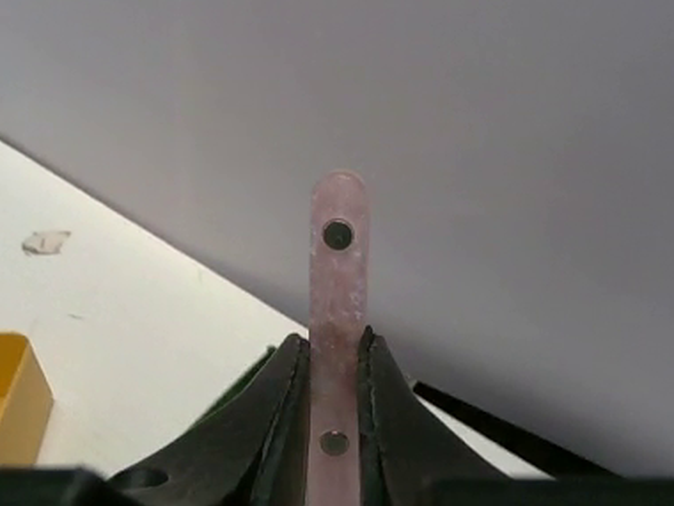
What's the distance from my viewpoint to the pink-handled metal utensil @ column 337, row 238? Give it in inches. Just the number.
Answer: 6
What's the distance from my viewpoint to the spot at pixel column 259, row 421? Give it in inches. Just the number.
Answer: 4
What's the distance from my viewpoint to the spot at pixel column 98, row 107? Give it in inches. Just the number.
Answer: 18
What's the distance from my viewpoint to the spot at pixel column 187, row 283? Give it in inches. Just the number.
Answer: 19
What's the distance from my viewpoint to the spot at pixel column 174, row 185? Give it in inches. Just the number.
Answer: 19
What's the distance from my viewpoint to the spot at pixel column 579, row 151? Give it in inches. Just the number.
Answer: 12
